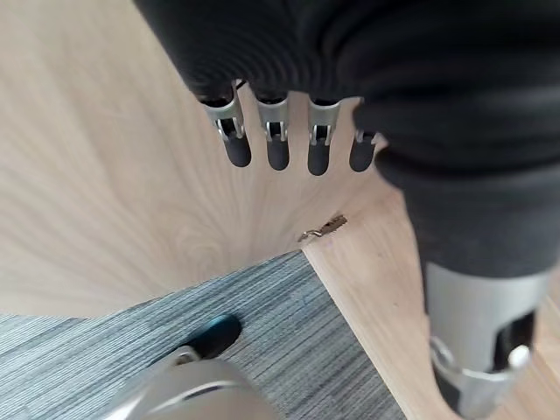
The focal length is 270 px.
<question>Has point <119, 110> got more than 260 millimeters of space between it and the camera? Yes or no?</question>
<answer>no</answer>
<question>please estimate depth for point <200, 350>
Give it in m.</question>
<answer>0.574 meters</answer>
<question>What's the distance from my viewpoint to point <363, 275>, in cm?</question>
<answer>58.9 centimeters</answer>
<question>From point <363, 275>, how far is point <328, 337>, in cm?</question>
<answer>22.2 centimeters</answer>
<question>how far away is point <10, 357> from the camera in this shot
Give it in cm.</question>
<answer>53.8 centimeters</answer>
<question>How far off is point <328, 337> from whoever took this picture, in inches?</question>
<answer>27.8 inches</answer>
